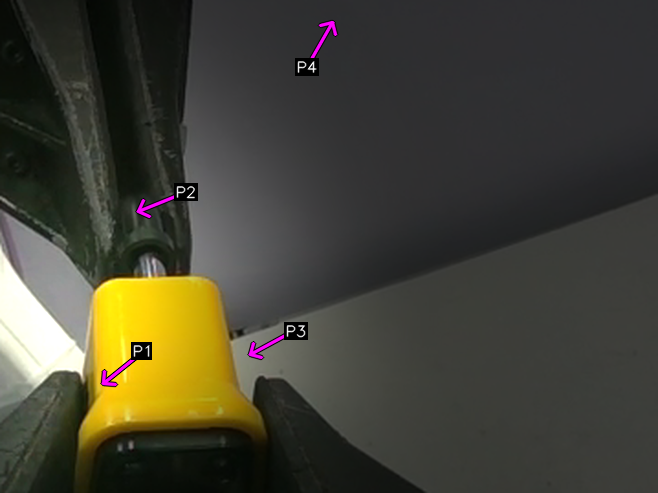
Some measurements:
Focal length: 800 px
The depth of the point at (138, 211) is 16.7 centimetres.
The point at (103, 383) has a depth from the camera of 11.5 centimetres.
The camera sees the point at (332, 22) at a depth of 76.2 centimetres.
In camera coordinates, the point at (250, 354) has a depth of 86.2 centimetres.
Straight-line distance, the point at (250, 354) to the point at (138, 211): 70.7 centimetres.
